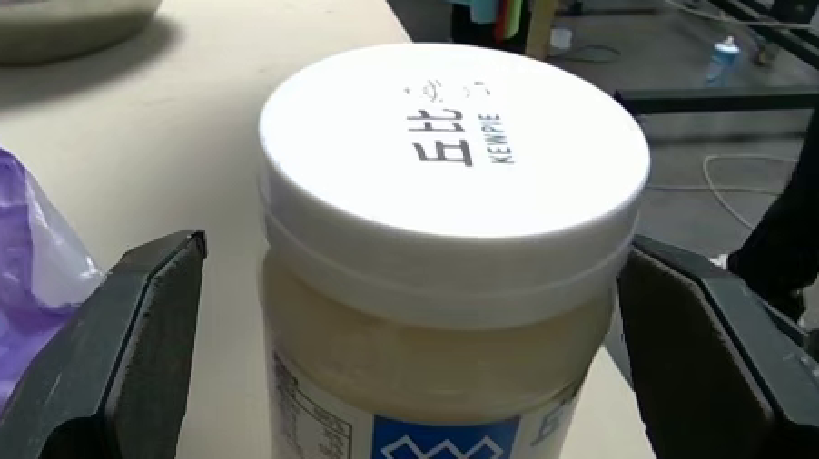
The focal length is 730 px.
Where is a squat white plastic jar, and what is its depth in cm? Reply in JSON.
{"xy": [453, 189], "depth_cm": 8.5}
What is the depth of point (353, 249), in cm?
8.3
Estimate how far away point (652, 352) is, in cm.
9.4
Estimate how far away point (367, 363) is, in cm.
9.2
